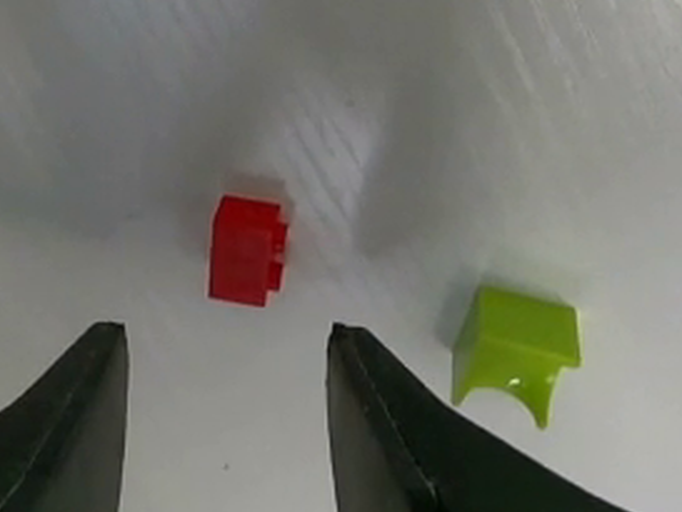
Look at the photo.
What's the range from the camera to point (x=58, y=440), in cm? Digits only. -> 9.5
Depth estimate for point (x=3, y=368), please. Answer in cm. Digits only. -> 18.7
If I'm looking through this camera, how far away is the tiny red brick @ (x=248, y=248), in cm? Digits only. -> 15.5
